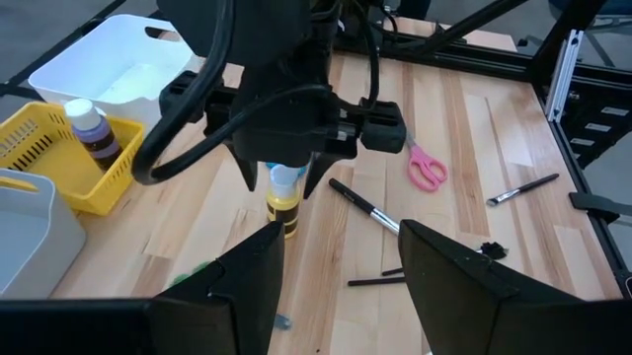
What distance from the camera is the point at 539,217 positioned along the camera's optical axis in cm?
41.5

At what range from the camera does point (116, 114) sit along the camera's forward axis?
37.8 cm

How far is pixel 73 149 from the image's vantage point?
0.41 metres

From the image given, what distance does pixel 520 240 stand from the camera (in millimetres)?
391

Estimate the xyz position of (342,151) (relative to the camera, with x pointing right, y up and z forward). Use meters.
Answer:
(0.018, 0.022, 0.240)

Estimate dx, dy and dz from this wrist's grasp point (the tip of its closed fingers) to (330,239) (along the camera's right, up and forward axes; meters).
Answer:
(0.004, -0.049, 0.262)

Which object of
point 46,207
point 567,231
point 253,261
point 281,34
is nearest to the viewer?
point 253,261

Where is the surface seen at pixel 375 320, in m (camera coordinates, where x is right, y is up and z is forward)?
(0.058, -0.141, 0.319)

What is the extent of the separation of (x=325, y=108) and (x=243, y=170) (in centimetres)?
11.3

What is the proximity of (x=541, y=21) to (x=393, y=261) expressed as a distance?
3.08 meters

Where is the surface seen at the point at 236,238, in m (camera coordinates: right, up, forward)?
(-0.092, -0.065, 0.362)

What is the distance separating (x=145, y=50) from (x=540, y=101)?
2.292 ft

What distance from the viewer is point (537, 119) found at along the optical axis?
0.54 metres

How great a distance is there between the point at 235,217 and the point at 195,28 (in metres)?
0.27

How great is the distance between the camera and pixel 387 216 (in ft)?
1.27

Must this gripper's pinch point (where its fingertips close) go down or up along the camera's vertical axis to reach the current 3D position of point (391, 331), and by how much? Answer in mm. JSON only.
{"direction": "down", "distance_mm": 130}

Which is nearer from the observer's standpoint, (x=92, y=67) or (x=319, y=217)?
(x=319, y=217)

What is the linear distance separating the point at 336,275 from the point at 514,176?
1.009 feet

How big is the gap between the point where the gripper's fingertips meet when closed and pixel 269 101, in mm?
102

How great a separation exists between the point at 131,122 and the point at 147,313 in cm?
40.6

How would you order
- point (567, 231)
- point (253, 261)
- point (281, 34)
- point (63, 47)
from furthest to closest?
point (63, 47)
point (567, 231)
point (281, 34)
point (253, 261)

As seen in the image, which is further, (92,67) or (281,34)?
(92,67)

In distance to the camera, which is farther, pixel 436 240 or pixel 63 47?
pixel 63 47

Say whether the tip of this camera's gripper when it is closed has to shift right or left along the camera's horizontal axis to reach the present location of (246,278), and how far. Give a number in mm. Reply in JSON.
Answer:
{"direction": "left", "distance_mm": 25}

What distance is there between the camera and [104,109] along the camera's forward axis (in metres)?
0.37

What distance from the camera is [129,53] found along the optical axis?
1.718 ft

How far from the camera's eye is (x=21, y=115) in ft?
1.23
